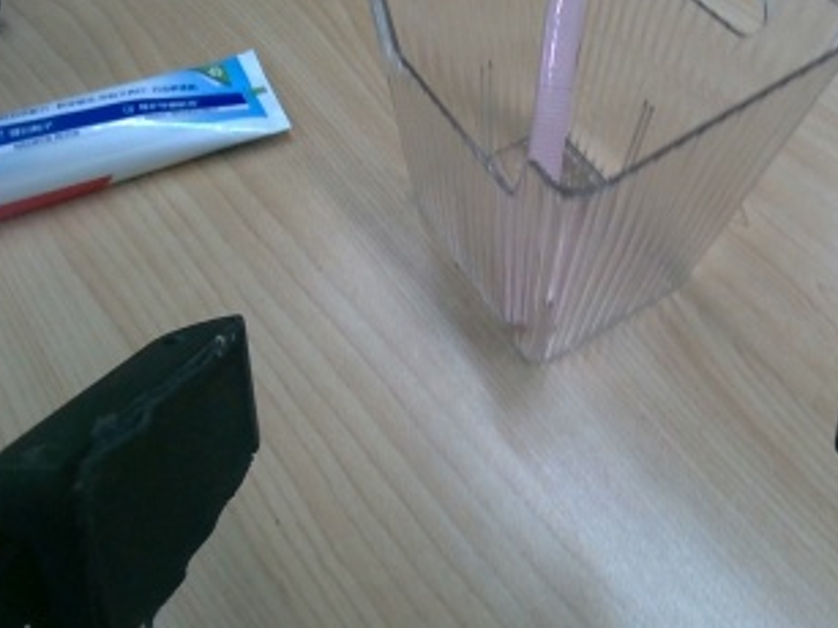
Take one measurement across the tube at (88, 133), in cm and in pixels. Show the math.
Physical span ≈ 3.8 cm
Opposite edges: (78, 98), (103, 184)
Span in pixels = √((103 - 78)² + (184 - 98)²) = 90 px
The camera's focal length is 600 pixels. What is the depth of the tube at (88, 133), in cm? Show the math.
Distance = focal length · physical span / span in pixels = 600 · 3.8 / 90 = 25.3 cm
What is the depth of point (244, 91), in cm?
27.8
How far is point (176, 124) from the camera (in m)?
0.256
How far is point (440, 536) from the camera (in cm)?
19.2
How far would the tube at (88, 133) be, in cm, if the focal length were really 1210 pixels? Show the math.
Distance = focal length · physical span / span in pixels = 1210 · 3.8 / 90 = 51.1 cm
